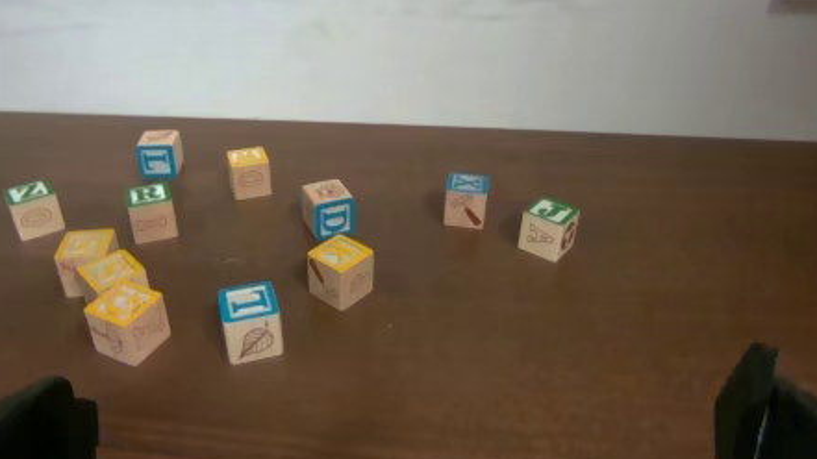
How long is it, the block @ (x=251, y=306)?
[A] 1.6 inches
[B] 15.5 inches
[C] 7.3 inches
[D] 3.4 inches
A
How wide is the block @ (x=251, y=306), for grasping purposes?
1.1 inches
